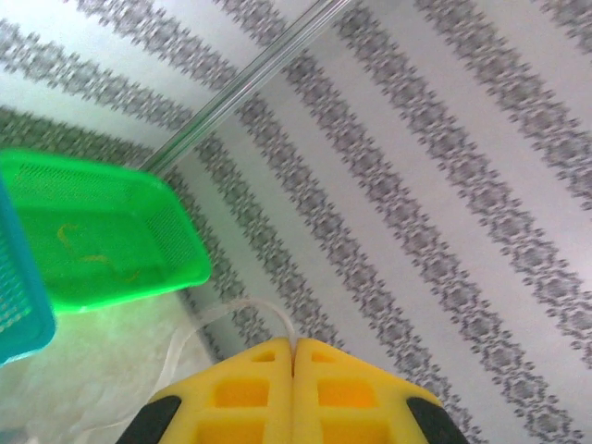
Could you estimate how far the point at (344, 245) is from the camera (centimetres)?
Around 71.8cm
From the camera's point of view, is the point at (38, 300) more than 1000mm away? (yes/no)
No
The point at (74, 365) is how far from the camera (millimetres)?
Around 517mm
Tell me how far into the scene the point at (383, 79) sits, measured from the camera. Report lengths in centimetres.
Around 68.6cm
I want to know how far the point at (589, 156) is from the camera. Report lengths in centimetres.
Around 56.2cm
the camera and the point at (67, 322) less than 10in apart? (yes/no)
No
